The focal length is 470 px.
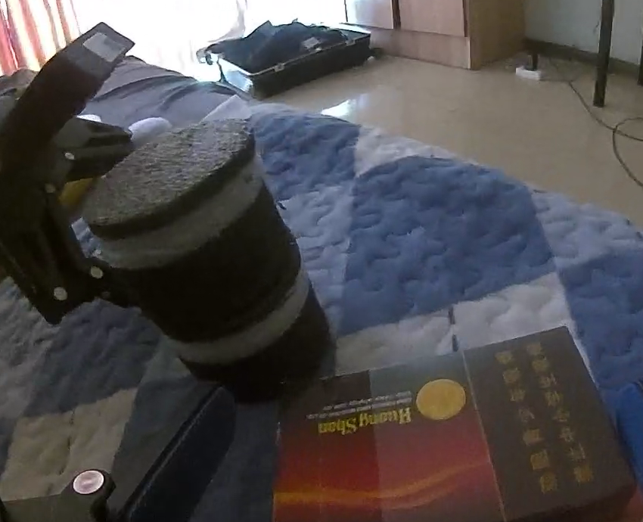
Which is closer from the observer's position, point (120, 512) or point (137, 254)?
point (120, 512)

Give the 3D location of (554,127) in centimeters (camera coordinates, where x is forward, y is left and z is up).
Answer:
(116.3, -64.9, 38.0)

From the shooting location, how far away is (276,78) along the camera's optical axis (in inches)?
64.93

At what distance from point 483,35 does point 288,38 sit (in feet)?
2.53

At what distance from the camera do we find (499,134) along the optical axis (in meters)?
1.19

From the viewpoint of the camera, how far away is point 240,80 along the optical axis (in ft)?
5.60

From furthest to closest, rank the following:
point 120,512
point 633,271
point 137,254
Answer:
point 633,271
point 137,254
point 120,512

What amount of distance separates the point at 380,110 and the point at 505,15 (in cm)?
68.9

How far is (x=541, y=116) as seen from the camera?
1.22 m

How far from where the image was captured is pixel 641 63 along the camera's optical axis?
1.24 meters

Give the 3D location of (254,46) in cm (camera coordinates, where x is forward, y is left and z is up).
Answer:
(179.5, 31.2, 87.5)

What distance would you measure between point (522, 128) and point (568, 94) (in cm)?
29.4

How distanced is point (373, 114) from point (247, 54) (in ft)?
2.27

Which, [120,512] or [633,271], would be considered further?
[633,271]

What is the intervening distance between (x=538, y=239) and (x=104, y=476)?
22.6cm

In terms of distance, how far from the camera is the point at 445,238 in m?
0.25

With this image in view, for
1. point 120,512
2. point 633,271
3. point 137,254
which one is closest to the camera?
point 120,512

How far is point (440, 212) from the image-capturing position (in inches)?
10.48

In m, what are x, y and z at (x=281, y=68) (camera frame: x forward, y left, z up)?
(1.658, 0.176, 0.714)

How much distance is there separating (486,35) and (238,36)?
3.584 feet

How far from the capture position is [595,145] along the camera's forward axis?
1058mm

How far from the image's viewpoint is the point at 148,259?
0.15 m
